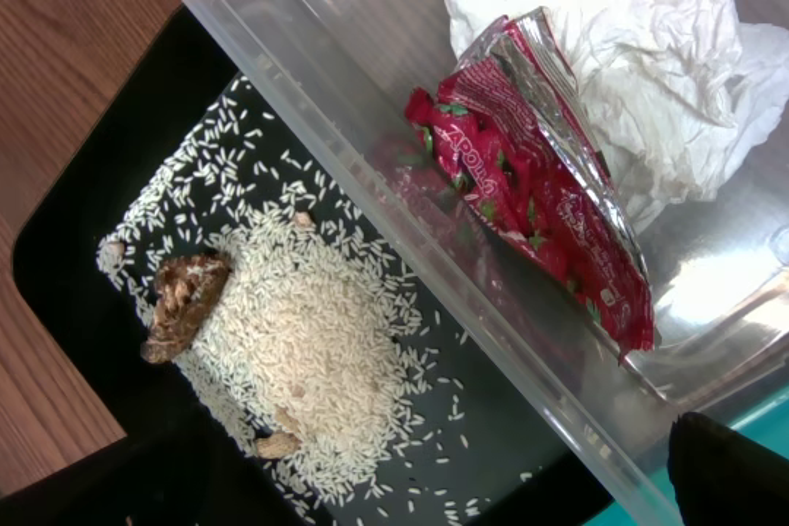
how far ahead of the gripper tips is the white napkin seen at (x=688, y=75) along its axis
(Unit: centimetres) 10.5
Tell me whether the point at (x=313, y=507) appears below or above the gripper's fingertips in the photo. below
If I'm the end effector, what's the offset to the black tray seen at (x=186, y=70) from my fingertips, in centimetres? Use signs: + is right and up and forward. (-12.5, 5.6, 17.4)
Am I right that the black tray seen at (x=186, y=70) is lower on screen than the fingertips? no
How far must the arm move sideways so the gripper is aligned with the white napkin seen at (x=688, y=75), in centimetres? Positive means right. 8.5
